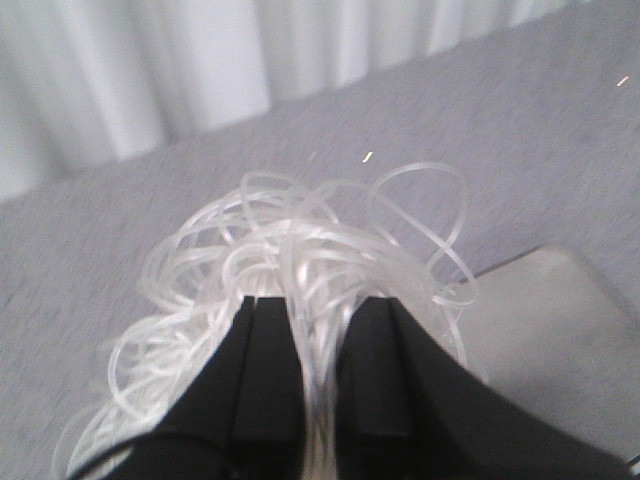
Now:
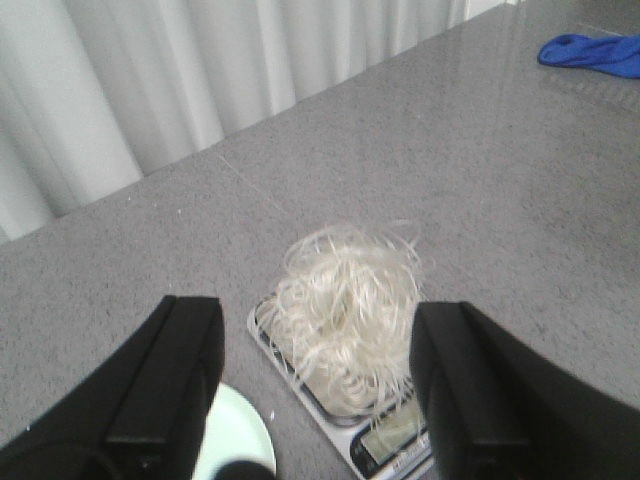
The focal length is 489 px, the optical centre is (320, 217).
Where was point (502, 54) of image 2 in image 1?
out of view
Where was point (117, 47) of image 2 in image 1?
out of view
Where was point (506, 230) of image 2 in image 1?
out of view
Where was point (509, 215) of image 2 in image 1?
out of view
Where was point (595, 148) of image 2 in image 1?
out of view
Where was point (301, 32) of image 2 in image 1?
out of view
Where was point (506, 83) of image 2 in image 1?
out of view
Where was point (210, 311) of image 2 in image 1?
on the gripper
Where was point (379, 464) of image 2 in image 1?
out of view
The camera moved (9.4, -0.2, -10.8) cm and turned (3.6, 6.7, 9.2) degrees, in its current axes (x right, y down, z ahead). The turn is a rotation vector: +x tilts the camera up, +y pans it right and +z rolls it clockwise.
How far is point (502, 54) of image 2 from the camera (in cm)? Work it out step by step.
Match in image 1: out of view, so can't triangulate
Depth ≈ 84.0 cm
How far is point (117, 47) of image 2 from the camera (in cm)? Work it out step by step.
Match in image 1: out of view, so can't triangulate
Depth ≈ 58.7 cm
